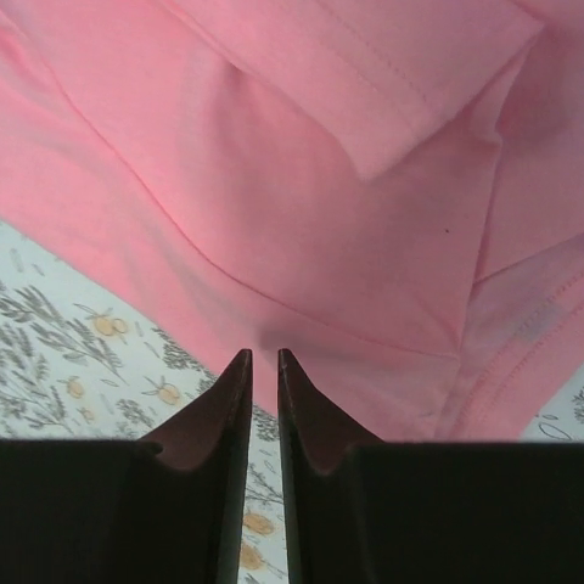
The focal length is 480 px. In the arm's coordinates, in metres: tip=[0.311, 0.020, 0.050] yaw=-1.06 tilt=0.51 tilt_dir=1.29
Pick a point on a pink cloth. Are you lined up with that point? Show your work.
Pink cloth: pixel (398, 191)
Going straight down, the gripper lands at: (298, 307)
Error right in the picture ≈ 0.030 m
Error up in the picture ≈ 0.047 m
Picture right, in the arm's axes = (cos(yaw), sin(yaw)) = (cos(-1.06), sin(-1.06)) = (0.489, -0.872)
Picture up, in the arm's axes = (-sin(yaw), cos(yaw)) = (0.872, 0.489)
Move = error right × picture right + error up × picture up = 0.030 × (0.489, -0.872) + 0.047 × (0.872, 0.489) = (0.056, -0.003) m
Target = tip + move = (0.311, 0.020) + (0.056, -0.003) = (0.367, 0.017) m
Distance to move = √(0.056² + (-0.003)²) = 0.056 m
Lined up (within 0.02 m)? 0.056 ≥ 0.02, so no
